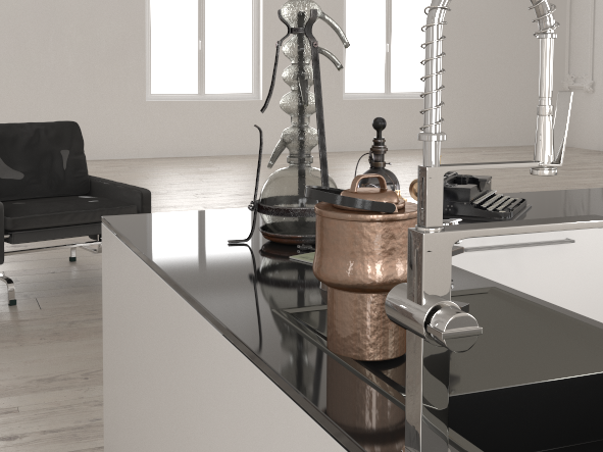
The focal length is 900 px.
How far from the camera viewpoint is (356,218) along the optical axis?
1.35 metres

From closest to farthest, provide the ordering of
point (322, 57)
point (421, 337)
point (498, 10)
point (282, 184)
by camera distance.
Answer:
point (421, 337) < point (282, 184) < point (322, 57) < point (498, 10)

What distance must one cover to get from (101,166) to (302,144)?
9.99 meters

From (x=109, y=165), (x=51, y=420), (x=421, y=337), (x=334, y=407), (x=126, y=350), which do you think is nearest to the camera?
(x=421, y=337)

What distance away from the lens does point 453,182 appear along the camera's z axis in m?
2.95

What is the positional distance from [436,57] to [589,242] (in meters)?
1.86

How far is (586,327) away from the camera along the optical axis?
1581mm

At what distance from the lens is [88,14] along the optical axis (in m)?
12.4

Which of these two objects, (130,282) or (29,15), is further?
(29,15)

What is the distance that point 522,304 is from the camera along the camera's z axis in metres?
1.73

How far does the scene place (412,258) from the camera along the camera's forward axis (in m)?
1.04

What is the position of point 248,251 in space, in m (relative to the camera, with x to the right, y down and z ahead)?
(-0.13, 0.06, 2.21)

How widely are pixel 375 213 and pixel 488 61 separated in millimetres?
14212

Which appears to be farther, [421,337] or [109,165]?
[109,165]

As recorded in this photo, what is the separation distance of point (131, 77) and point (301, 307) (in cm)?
1156

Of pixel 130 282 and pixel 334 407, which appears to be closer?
pixel 334 407

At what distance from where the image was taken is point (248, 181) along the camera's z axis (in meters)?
10.5

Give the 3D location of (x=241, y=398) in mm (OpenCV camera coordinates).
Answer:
(-99, 281, 1523)

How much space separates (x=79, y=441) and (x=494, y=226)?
8.48ft

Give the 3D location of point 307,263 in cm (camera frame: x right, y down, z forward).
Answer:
(1, 8, 208)

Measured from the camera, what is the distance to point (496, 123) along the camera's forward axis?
1522 centimetres

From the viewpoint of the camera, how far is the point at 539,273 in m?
2.64

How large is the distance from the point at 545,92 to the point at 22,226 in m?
4.35
